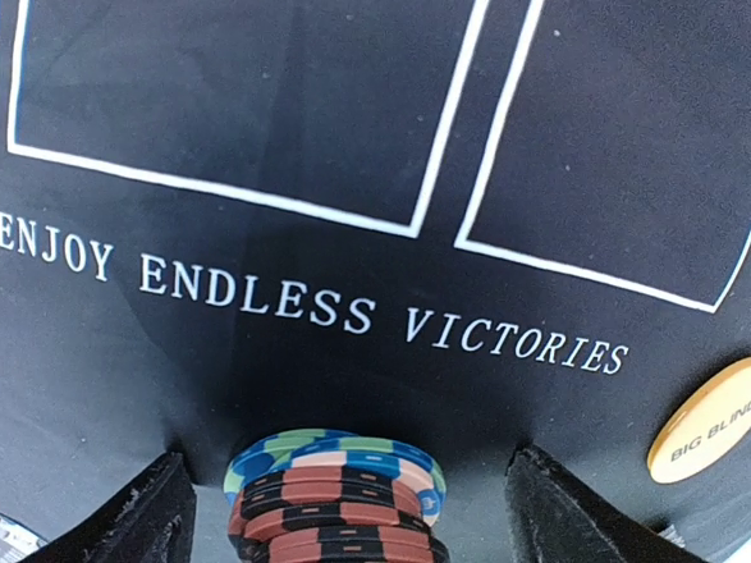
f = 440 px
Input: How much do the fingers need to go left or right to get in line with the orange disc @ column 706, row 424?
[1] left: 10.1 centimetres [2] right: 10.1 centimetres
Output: 2
